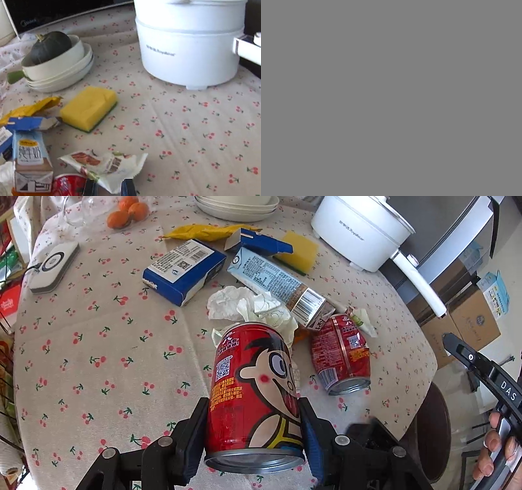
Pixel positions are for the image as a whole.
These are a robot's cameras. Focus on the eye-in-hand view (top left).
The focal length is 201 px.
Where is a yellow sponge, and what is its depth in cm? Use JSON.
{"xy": [90, 107], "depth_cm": 32.6}
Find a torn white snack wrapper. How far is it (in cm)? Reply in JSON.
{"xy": [109, 164], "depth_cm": 24.4}
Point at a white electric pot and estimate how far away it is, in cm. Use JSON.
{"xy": [189, 32], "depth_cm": 26.3}
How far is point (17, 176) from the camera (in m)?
0.216
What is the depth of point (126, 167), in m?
0.239
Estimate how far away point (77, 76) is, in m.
0.430
